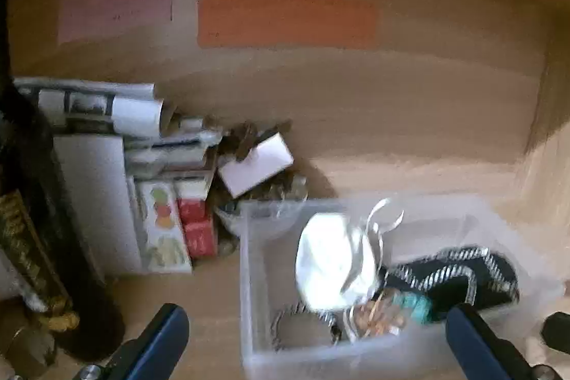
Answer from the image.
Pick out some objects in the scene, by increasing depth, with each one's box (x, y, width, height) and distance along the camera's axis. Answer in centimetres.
1. white pouch: [295, 199, 108, 112], 24.8 cm
2. black pouch: [382, 246, 137, 77], 25.1 cm
3. red small box: [177, 198, 30, 27], 27.7 cm
4. red small box: [182, 216, 35, 42], 29.8 cm

